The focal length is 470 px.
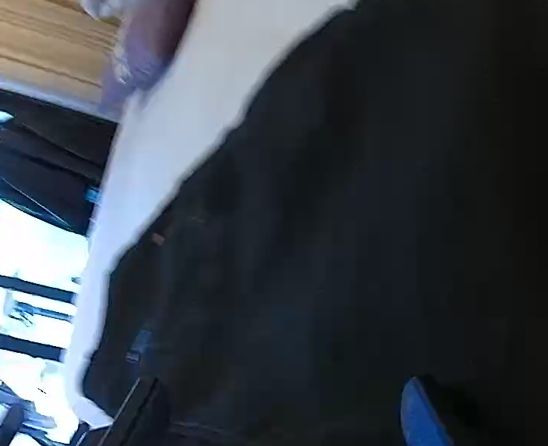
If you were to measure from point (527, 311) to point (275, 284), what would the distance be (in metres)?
0.122

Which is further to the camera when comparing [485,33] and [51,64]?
[51,64]

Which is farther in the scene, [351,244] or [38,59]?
[38,59]

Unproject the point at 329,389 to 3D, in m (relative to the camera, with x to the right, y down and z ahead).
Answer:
(0.020, 0.060, 0.159)

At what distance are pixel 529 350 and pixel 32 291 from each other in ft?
9.127

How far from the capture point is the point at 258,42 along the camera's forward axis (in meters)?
0.437

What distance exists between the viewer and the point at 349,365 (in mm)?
153

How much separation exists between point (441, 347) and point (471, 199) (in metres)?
0.042

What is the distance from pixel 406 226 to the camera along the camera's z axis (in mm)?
141

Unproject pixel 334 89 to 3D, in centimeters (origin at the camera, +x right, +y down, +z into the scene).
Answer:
(2.6, -5.9, 20.0)

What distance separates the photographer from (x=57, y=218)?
192.9 centimetres

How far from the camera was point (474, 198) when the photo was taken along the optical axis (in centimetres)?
12.1

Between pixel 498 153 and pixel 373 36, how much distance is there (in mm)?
93

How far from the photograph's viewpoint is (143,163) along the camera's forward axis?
2.646 feet

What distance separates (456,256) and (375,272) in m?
0.034

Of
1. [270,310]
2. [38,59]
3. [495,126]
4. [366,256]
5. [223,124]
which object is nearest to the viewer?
[495,126]

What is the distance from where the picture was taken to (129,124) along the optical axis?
4.042 ft

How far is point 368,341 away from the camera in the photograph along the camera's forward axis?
0.484 ft

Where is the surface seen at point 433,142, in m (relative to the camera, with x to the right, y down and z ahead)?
(0.050, -0.026, 0.139)

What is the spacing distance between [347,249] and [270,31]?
31.8 centimetres

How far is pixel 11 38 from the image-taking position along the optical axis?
6.630 feet

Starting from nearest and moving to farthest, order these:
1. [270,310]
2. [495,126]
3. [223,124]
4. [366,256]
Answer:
[495,126], [366,256], [270,310], [223,124]

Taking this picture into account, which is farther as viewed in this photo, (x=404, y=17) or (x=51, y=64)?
(x=51, y=64)
